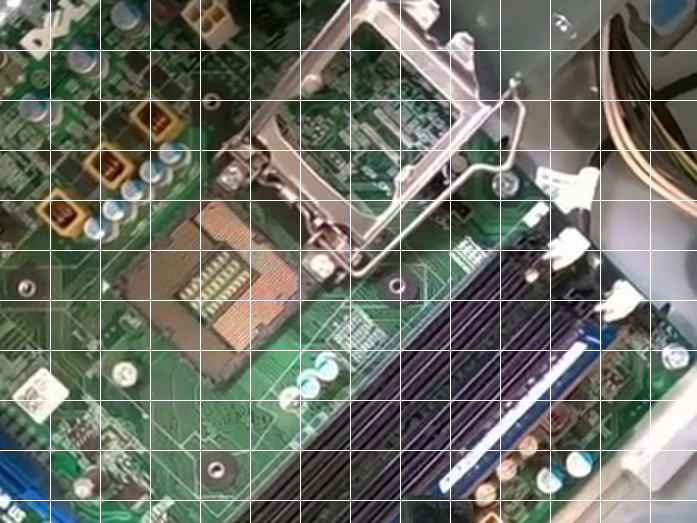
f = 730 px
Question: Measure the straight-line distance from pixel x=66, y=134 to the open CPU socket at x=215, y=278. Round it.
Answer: Around 0.06 m.

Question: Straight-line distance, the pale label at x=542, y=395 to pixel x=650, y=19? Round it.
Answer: Around 0.12 m.

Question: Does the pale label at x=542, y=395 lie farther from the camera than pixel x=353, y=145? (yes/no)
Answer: No.

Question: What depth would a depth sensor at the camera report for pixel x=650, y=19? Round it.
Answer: Around 0.22 m.

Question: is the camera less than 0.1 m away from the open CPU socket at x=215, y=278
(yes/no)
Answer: No.

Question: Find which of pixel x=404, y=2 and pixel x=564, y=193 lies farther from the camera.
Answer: Pixel x=564, y=193.

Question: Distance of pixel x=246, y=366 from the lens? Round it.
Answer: Around 0.21 m.

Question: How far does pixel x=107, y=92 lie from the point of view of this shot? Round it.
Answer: Around 0.21 m.

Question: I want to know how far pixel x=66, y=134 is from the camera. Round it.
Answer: Around 0.21 m.

